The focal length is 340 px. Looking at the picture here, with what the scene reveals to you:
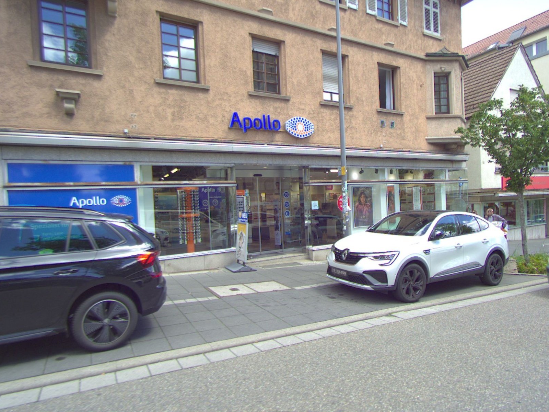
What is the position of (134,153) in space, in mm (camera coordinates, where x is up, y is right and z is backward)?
(1164, -3254, -8006)

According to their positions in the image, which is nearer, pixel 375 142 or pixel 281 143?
pixel 281 143

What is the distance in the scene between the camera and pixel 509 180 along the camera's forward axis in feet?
31.8

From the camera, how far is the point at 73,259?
363 centimetres

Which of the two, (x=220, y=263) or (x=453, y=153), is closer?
(x=220, y=263)

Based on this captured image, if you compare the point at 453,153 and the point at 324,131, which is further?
the point at 453,153

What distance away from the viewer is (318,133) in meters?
10.5

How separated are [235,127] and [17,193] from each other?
505 cm

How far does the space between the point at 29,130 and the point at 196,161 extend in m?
3.40

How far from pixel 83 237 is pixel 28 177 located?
4.38m

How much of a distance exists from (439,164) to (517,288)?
24.9 ft

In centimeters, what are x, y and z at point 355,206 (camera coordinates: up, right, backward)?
(-1, 293, -1201)

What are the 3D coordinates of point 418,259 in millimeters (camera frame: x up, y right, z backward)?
(-920, 2607, -6021)

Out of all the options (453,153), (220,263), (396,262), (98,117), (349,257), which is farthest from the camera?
(453,153)

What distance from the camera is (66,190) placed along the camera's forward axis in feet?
24.1

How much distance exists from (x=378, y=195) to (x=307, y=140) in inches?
141

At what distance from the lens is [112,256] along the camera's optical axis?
386 centimetres

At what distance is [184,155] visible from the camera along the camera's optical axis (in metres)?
8.52

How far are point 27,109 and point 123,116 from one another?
176 cm

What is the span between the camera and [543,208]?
21009 millimetres

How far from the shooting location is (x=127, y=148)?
790 centimetres

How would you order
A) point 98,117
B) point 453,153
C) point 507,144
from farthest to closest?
point 453,153 → point 507,144 → point 98,117

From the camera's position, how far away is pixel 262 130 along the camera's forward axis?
9.63 metres
